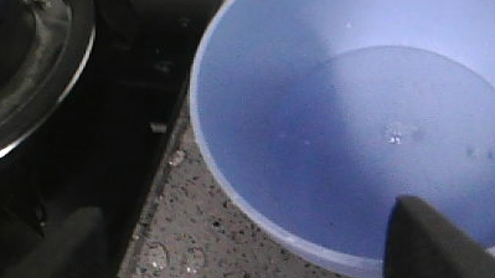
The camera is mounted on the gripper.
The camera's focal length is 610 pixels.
Right or left: which way to slide the gripper toward the light blue bowl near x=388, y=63? right
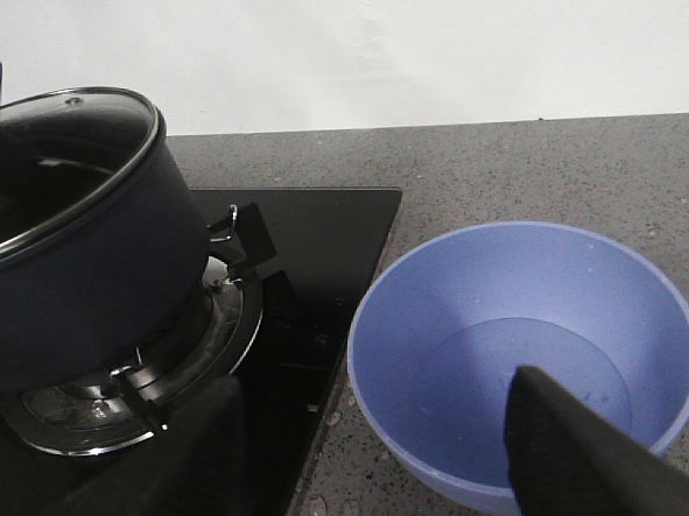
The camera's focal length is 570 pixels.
Right or left: which way to slide the gripper toward the light blue bowl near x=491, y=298? right
